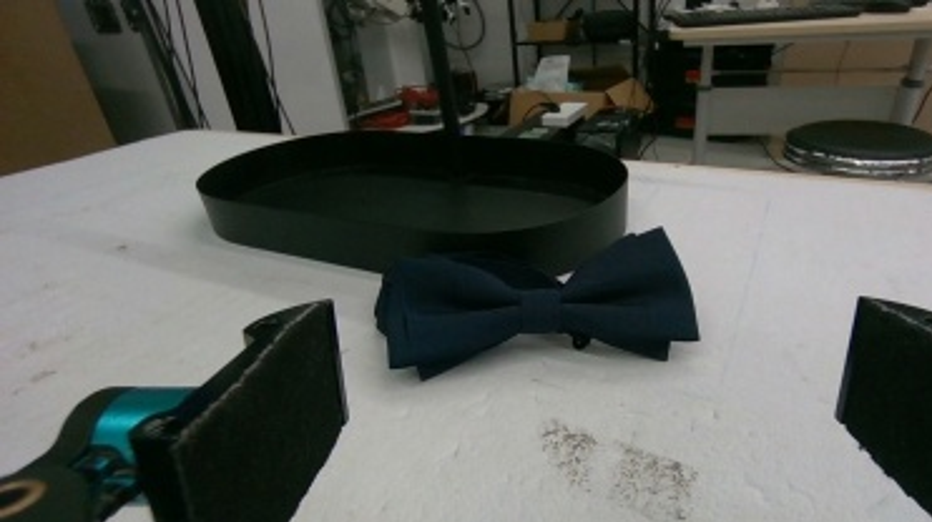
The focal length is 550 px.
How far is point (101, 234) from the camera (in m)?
0.371
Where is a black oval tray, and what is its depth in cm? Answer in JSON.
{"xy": [357, 199], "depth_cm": 39.3}
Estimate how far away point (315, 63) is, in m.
2.352
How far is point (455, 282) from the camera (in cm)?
22.1
